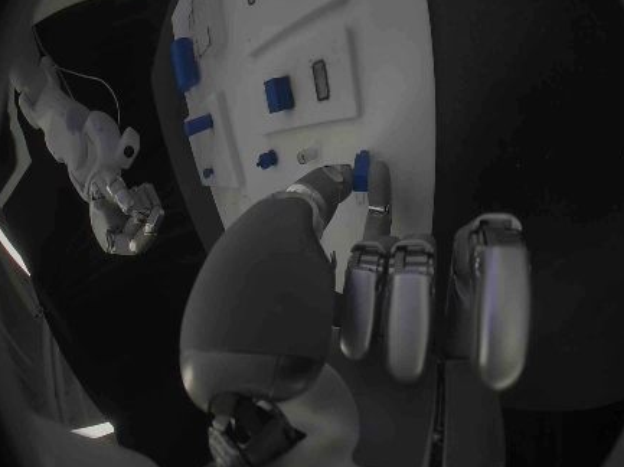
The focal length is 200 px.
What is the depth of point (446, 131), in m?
0.105
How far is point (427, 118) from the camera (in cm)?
10.7
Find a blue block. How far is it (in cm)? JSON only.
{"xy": [280, 97], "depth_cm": 13.4}
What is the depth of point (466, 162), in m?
0.105
